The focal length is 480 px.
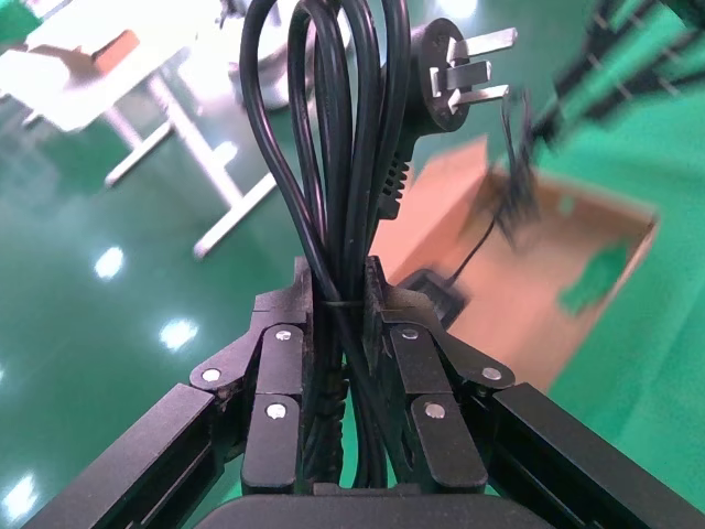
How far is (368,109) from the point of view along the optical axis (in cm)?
13.5

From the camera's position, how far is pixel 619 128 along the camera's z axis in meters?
0.558

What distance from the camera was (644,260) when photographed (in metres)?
0.466

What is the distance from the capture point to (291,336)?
0.116 metres
